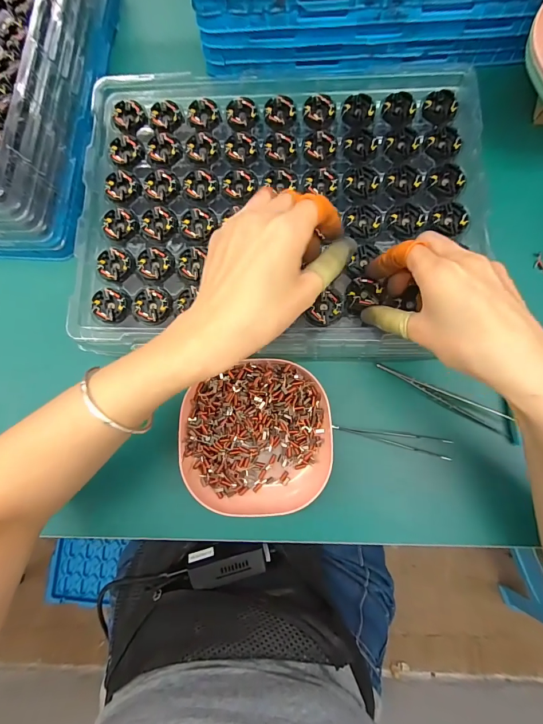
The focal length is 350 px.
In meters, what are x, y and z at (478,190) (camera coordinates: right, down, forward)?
(0.188, -0.156, 0.314)

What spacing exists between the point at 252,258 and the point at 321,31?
329 millimetres

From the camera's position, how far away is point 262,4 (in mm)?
338

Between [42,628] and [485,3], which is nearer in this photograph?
[485,3]

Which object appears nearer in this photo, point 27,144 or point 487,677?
point 27,144

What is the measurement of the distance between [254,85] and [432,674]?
131.7 centimetres

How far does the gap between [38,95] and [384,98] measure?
0.328 m

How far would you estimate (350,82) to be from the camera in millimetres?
356

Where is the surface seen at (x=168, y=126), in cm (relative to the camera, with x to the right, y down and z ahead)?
(-10.3, -23.5, 34.5)

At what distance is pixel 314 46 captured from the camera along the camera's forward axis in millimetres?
377

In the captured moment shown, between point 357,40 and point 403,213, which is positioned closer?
point 403,213

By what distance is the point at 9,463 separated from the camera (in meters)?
0.232

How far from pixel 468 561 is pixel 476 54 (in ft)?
3.614

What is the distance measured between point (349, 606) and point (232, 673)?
14.9 centimetres

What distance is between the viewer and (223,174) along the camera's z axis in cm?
33.4

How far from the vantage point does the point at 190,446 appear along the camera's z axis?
316 mm

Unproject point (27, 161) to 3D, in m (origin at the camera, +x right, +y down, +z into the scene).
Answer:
(-0.220, -0.181, 0.313)

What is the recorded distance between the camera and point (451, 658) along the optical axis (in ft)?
3.015

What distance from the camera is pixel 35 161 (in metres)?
0.318

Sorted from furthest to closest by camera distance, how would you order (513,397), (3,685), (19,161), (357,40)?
(3,685) → (357,40) → (19,161) → (513,397)

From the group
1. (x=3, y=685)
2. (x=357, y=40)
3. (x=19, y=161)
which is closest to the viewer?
(x=19, y=161)

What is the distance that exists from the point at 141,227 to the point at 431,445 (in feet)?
1.104

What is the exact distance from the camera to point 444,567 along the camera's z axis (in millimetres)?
963
